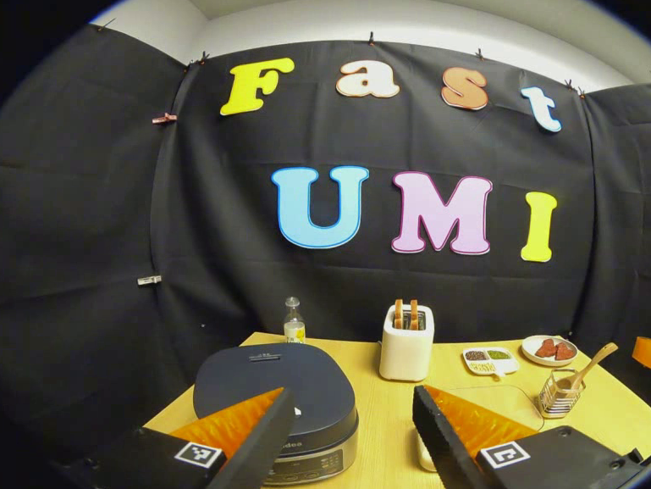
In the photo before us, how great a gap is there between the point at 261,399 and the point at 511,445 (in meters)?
0.12

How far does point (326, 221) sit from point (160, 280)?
2.292ft

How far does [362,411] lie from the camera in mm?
465

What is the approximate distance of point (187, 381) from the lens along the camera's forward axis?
0.89 meters

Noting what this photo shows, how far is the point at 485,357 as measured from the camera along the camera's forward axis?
61.3 centimetres

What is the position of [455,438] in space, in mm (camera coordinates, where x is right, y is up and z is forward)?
(49, -86, 70)

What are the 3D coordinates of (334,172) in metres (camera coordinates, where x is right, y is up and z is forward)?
(0.027, 0.278, 0.890)

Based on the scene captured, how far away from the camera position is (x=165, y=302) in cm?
91.6

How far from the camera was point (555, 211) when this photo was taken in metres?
0.71

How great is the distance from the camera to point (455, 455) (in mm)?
59

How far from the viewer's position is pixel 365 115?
859 millimetres

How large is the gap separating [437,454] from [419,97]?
1.08m

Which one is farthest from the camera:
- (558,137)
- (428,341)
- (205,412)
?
(558,137)

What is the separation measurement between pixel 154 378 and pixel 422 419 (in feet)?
3.58

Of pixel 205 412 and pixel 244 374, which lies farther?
pixel 244 374

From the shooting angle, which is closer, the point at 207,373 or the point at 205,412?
the point at 205,412

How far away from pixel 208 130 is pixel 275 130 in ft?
0.98

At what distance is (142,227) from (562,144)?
65.98 inches

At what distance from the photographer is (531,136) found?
0.73 m

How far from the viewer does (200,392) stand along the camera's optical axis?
0.29 metres

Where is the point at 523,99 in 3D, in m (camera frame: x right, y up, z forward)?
(0.766, 0.706, 0.720)

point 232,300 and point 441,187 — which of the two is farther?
point 232,300

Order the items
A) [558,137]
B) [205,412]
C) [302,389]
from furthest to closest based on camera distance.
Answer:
[558,137] → [302,389] → [205,412]
